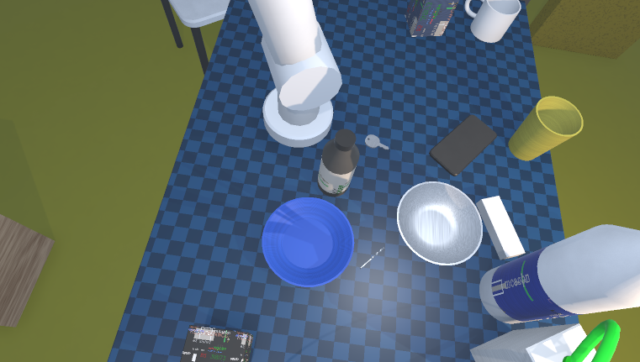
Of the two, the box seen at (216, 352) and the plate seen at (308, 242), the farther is the plate.
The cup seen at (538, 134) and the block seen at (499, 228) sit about 17.7 centimeters from each other.
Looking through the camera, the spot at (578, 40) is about 181.6 centimeters away.
